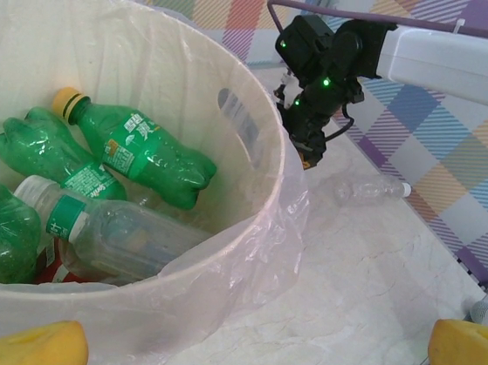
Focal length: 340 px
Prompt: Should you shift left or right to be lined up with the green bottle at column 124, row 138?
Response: Left

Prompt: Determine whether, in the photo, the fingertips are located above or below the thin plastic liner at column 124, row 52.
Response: Below

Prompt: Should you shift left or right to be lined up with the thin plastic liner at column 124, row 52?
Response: Left

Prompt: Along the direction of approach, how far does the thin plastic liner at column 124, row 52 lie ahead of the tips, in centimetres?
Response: 27.8 cm

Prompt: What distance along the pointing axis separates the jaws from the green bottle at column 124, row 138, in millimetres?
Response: 237 mm

